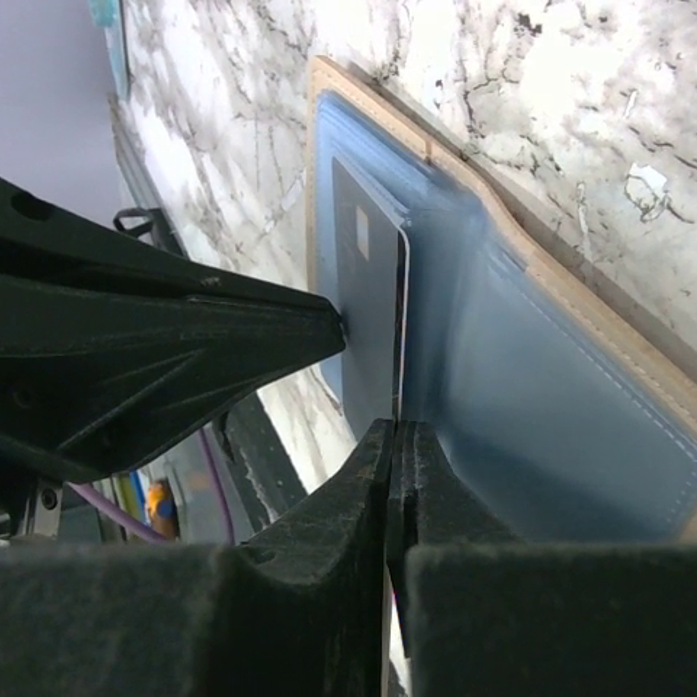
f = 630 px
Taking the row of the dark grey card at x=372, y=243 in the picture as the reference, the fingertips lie below it.
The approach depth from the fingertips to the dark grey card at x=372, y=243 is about 37 millimeters.
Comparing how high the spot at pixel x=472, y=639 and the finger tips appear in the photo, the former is lower.
